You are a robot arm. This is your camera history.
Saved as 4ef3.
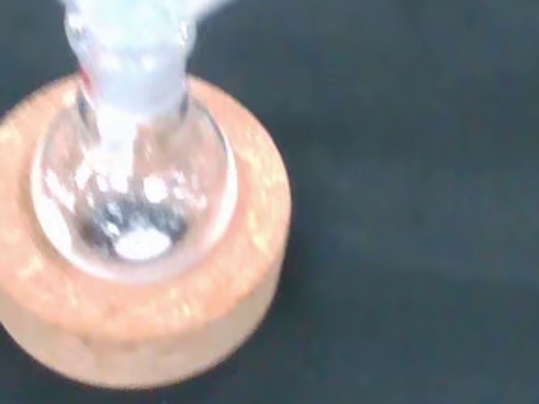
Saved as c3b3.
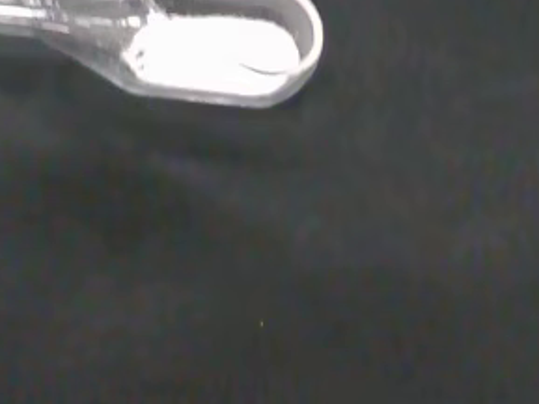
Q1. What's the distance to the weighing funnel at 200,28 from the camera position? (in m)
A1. 0.300 m

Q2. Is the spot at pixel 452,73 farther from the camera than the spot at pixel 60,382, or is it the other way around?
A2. the spot at pixel 452,73

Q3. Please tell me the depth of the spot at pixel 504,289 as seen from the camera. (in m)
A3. 0.265 m

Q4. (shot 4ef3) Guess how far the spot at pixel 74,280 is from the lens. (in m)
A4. 0.279 m

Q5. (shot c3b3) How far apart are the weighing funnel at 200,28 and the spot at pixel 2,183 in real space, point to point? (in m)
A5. 0.065 m

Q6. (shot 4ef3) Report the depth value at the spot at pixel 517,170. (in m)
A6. 0.341 m

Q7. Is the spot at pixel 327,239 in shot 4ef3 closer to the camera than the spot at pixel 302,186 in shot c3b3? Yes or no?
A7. no

